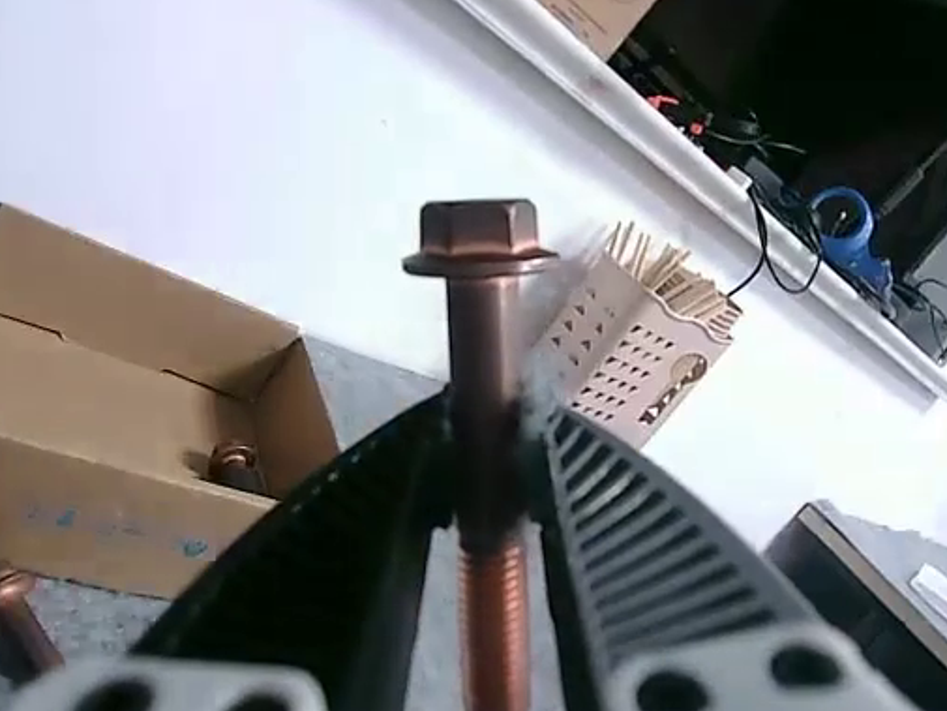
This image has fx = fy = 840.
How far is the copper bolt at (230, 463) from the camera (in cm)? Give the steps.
Physical size: about 2.1 cm
Edges: (211, 459), (258, 470)
Size in the image = sqrt((258 - 211)^2 + (470 - 459)^2) = 48 px
Distance = focal length * physical size / size in the image = 840 * 2.1 / 48 = 36.8 cm
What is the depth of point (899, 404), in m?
1.197
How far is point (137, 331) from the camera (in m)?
0.400
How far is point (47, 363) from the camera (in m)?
0.366
